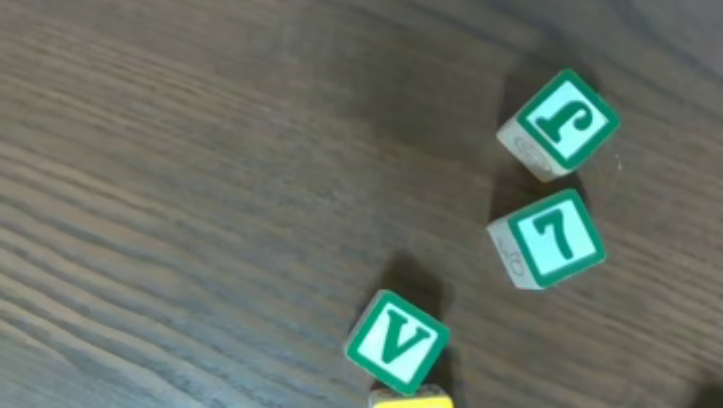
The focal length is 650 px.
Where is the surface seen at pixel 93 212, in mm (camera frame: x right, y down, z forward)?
(-119, 3, 278)

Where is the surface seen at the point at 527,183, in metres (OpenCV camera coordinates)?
(0.070, -0.008, 0.290)

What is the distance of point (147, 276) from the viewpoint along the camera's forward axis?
0.28 meters

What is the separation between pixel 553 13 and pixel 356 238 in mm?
132

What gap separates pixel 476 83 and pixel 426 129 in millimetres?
30

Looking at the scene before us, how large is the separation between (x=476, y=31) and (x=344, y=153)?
0.08 m

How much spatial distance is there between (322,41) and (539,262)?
13.2 centimetres

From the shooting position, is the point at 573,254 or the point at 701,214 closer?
the point at 573,254

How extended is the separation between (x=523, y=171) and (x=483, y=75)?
0.150 ft

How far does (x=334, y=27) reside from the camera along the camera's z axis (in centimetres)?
29.4

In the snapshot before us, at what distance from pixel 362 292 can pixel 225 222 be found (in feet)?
0.22

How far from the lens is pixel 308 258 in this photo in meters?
0.28

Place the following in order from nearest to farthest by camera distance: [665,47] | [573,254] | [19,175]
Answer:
[573,254] < [19,175] < [665,47]

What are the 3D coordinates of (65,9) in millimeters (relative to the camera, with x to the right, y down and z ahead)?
(-136, -90, 289)

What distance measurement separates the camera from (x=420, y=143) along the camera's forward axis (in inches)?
11.42

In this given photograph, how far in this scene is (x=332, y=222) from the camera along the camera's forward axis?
0.931ft

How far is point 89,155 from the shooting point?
11.08 inches

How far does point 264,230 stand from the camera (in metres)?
0.28

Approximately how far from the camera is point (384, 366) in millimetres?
248

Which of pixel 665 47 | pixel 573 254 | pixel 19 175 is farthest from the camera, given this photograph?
pixel 665 47

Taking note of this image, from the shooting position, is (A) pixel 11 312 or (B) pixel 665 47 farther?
(B) pixel 665 47

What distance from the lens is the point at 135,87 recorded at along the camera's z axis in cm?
28.6

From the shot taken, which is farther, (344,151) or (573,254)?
(344,151)
